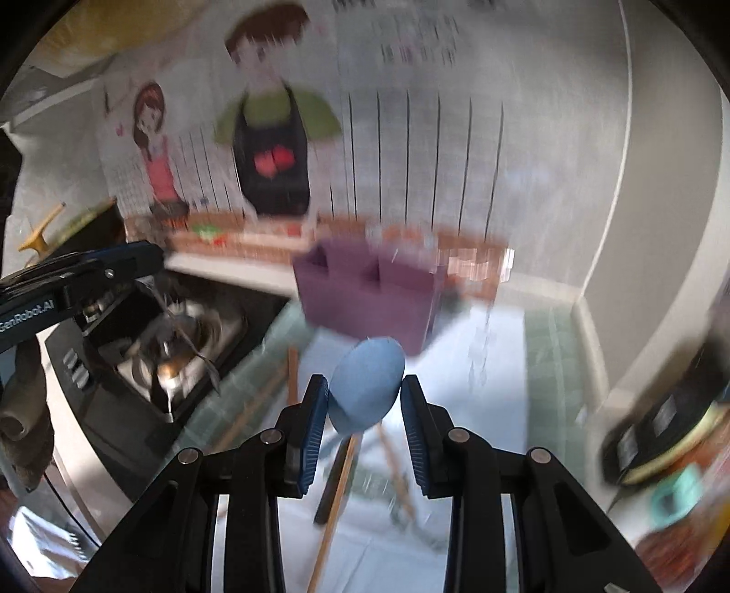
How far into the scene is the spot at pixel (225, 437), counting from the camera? 26.9 cm.
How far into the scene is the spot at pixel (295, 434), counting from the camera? 7.6 cm.
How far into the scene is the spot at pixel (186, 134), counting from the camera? 41.7 cm.
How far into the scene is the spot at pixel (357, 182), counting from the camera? 39.2 cm.
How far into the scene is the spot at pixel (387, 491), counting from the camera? 23.6 cm.
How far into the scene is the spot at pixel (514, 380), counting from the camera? 32.4 cm.
